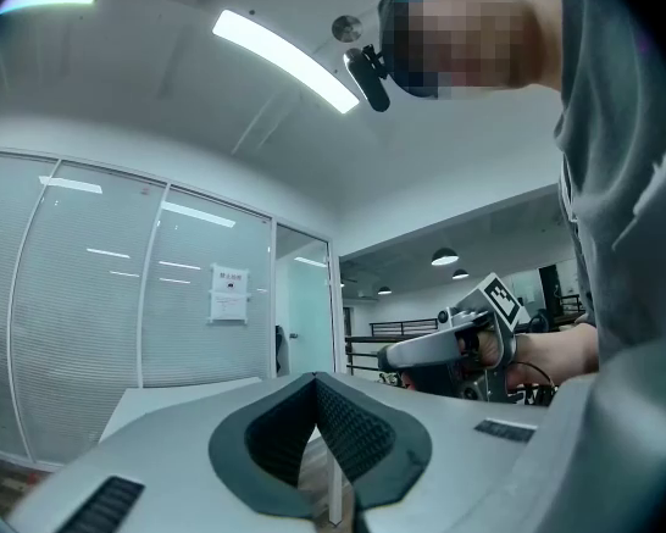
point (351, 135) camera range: 222.0 cm.
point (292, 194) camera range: 226.9 cm.
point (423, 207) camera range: 194.0 cm.
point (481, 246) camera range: 410.8 cm.
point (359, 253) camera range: 249.9 cm.
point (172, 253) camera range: 114.2 cm.
